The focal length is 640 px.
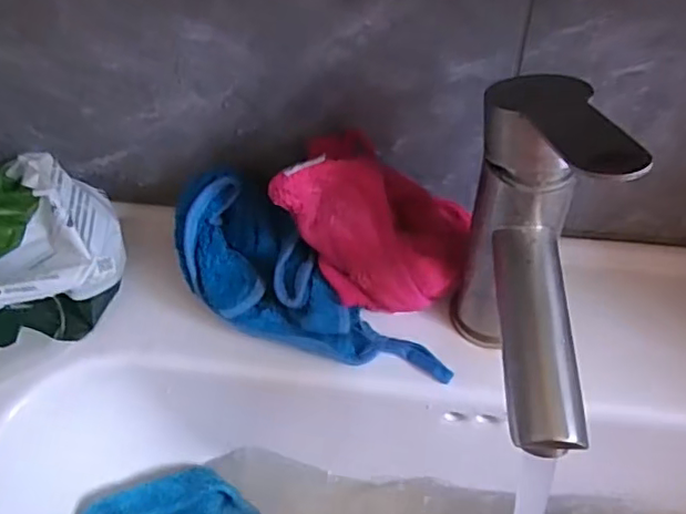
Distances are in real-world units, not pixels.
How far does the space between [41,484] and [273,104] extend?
273 millimetres

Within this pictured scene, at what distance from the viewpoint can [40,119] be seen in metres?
0.41

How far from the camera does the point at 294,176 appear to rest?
338mm

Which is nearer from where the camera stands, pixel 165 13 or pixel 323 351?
pixel 165 13

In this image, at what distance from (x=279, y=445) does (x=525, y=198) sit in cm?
27.2

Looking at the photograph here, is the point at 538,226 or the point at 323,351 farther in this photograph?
the point at 323,351

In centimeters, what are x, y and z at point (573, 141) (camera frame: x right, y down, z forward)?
(8.2, -4.1, 22.5)

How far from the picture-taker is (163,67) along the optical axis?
14.25 inches

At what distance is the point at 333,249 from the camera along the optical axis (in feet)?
1.18

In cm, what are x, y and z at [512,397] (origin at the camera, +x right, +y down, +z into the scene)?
(7.0, 5.8, 26.2)

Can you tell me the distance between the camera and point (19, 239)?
0.36 m

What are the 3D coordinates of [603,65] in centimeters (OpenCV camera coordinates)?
(13.1, -9.6, 32.0)

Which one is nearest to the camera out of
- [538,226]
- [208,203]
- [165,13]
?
[538,226]

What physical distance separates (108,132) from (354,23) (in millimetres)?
182

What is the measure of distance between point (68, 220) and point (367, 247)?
0.17 m

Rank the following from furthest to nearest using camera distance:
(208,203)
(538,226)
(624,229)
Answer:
1. (624,229)
2. (208,203)
3. (538,226)

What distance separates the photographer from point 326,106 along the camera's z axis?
367 millimetres

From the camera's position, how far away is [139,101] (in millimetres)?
383

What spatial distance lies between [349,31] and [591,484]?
0.33 meters

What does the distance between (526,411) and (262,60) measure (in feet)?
0.74

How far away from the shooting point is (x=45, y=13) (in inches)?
13.59

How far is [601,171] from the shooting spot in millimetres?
213

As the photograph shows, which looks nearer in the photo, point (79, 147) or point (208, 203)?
point (208, 203)
